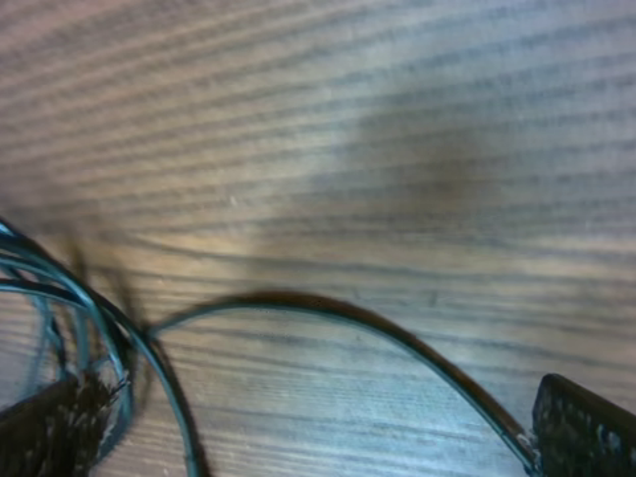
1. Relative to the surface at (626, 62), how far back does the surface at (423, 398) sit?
Approximately 37 millimeters
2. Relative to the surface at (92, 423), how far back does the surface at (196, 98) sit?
Approximately 67 millimeters
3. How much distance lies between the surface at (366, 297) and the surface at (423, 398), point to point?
Approximately 43 millimeters
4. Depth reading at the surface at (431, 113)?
Approximately 136 millimeters
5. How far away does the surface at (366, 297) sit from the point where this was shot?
Approximately 154 millimeters
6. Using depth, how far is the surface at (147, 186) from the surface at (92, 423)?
Approximately 100 millimeters
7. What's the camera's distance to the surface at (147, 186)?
Approximately 168 millimeters
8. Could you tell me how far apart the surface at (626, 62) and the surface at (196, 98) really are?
Approximately 136 millimeters
